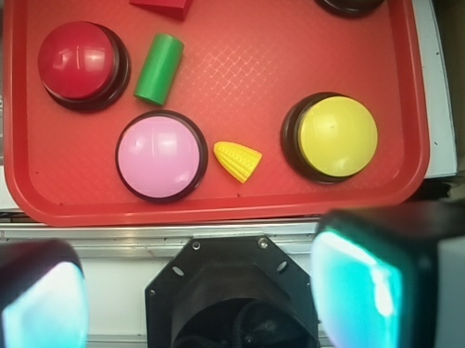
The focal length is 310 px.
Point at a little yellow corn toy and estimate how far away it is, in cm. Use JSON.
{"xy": [238, 162], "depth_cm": 29.5}
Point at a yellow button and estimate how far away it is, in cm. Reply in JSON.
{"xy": [339, 136], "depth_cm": 27.8}
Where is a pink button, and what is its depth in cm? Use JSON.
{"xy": [160, 154], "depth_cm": 27.2}
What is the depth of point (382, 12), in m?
0.328
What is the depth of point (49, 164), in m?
0.317
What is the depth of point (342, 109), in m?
0.281
